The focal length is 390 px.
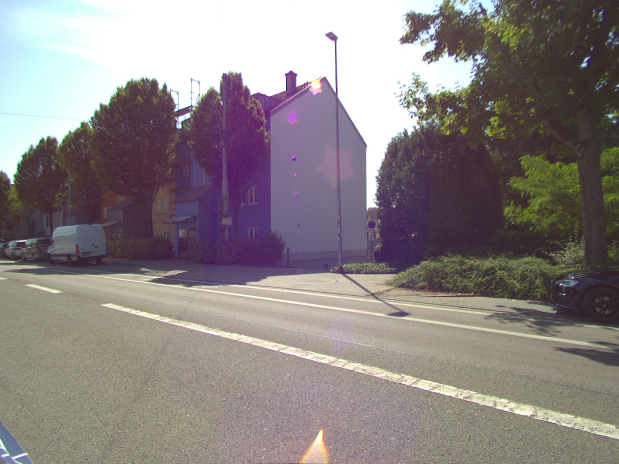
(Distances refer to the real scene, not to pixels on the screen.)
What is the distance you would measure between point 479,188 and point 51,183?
42966 mm

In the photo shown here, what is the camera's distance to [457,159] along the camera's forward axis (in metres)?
15.3

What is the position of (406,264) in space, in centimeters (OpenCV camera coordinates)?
(407, 133, 1646)

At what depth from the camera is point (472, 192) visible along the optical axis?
1549cm

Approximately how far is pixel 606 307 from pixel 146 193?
2749cm

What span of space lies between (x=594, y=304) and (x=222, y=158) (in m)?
20.5

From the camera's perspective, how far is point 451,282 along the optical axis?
37.1ft

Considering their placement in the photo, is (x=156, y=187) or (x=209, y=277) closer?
(x=209, y=277)

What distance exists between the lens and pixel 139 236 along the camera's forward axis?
3347cm

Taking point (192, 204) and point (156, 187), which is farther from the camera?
point (156, 187)

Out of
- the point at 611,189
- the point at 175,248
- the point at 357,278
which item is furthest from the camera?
the point at 175,248

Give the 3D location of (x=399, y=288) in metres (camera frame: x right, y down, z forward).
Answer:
(2.77, 1.68, 12.00)

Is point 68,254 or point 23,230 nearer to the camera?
point 68,254

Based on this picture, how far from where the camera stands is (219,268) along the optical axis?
20.4 m

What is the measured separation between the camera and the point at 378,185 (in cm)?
1668

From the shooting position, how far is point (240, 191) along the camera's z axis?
2264cm

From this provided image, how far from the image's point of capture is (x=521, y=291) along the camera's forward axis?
1021 cm

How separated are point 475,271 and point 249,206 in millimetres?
17187

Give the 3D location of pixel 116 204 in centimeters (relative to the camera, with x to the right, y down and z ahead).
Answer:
(-1988, -272, 3894)

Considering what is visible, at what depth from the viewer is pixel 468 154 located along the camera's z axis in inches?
597

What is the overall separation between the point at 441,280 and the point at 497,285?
150cm

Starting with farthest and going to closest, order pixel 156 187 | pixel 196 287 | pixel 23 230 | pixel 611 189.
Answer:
pixel 23 230, pixel 156 187, pixel 196 287, pixel 611 189

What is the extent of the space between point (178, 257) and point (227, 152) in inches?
359
